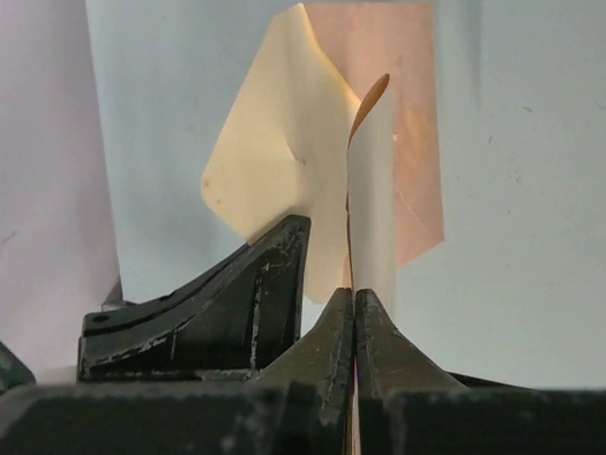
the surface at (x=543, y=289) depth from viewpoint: 397 mm
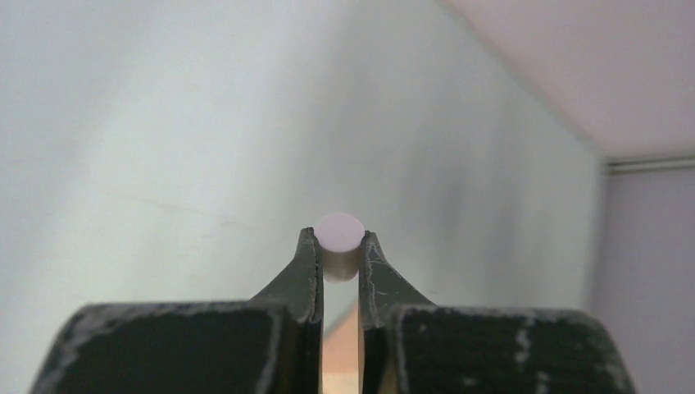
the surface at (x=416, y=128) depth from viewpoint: 467 mm
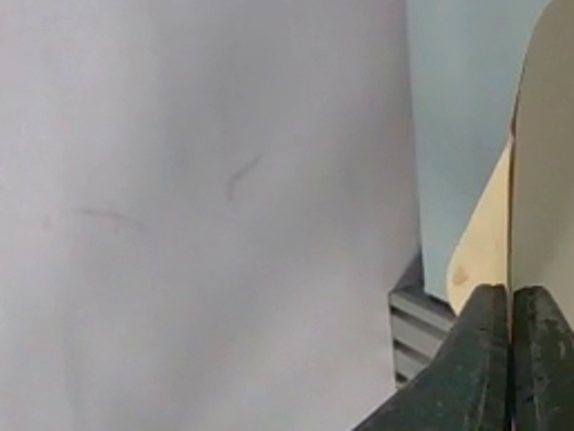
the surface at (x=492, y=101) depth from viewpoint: 620 mm
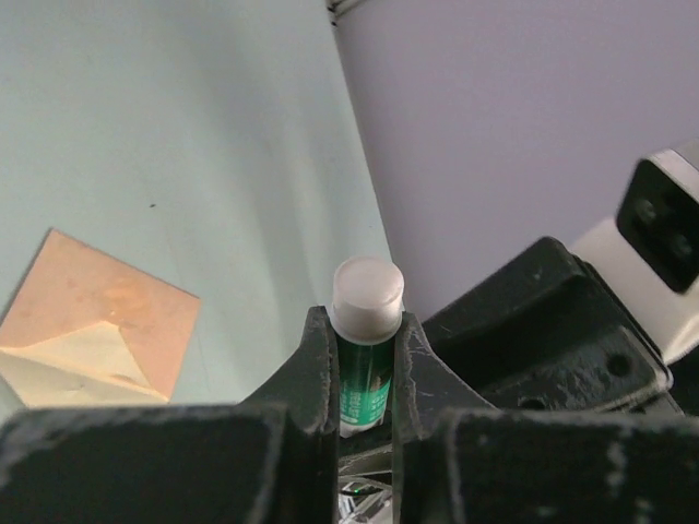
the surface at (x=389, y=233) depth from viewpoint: 968 mm
